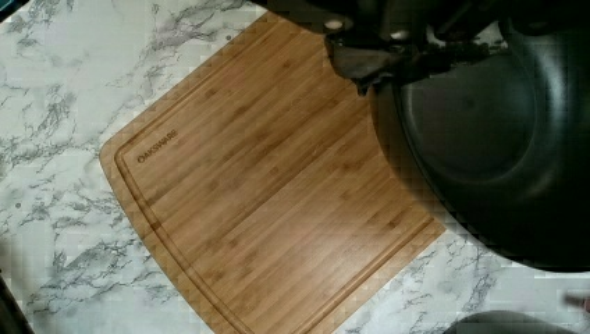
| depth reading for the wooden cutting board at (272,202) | 0.434 m |
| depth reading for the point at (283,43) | 0.464 m |
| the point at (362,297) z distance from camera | 0.413 m |
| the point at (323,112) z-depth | 0.448 m |
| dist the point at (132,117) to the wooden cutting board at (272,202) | 0.181 m |
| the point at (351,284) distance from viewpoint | 0.416 m |
